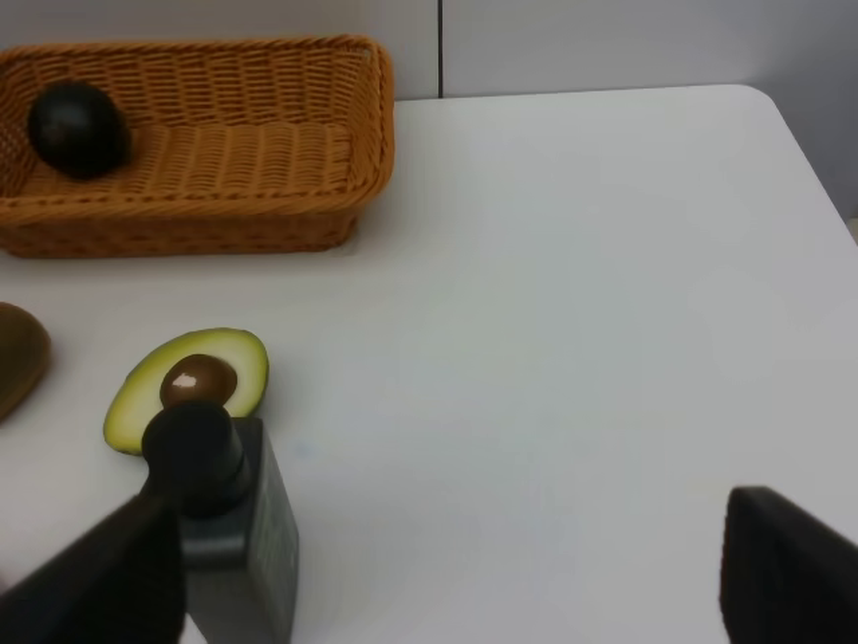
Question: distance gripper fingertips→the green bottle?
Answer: Around 21 cm

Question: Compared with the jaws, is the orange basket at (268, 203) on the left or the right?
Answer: Left

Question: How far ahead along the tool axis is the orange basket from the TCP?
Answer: Around 38 cm

